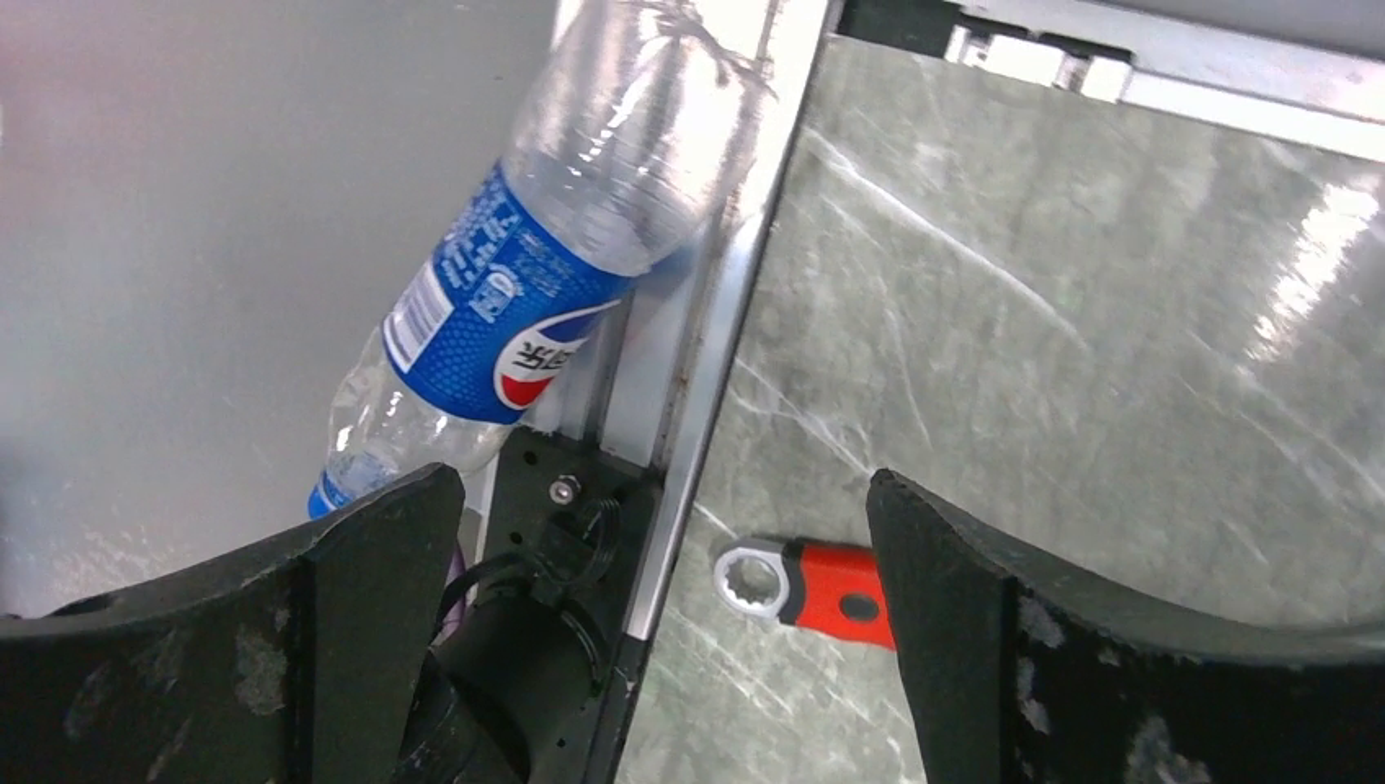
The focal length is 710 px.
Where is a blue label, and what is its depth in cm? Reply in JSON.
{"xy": [487, 325], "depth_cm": 21.1}
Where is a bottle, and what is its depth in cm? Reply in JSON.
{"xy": [618, 170], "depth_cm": 18.7}
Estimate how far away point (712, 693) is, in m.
0.31
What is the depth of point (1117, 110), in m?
0.20
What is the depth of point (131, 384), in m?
0.36
